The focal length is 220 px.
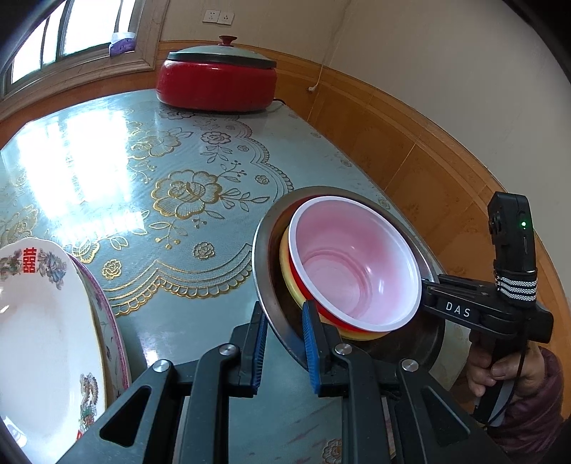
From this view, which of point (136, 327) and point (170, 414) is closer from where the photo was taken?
point (170, 414)

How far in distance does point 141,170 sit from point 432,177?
1106 millimetres

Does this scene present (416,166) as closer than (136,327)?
No

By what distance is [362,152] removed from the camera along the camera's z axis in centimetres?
116.0

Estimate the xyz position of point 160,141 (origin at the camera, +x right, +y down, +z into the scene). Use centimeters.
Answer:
(-20.9, -18.2, 29.5)

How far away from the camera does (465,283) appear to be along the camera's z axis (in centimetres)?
16.3

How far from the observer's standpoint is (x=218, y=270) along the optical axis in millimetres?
192

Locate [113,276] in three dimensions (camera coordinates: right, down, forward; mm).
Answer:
(-153, 25, 152)

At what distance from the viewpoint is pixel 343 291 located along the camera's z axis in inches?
7.18

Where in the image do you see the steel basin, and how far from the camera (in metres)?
(271, 293), 0.121 metres

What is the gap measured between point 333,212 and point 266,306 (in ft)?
0.329

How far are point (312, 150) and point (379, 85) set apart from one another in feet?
3.293

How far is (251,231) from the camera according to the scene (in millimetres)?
233

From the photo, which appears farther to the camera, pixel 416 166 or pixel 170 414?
pixel 416 166

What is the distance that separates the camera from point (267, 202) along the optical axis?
0.270 m

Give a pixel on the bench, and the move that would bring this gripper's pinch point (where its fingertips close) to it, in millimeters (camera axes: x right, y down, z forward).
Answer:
[200,171], offset (-114, -141, 141)

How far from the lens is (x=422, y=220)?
926mm

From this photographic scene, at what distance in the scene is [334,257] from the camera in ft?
0.634

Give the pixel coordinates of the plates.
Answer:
(46, 321)

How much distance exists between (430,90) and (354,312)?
1.174 m
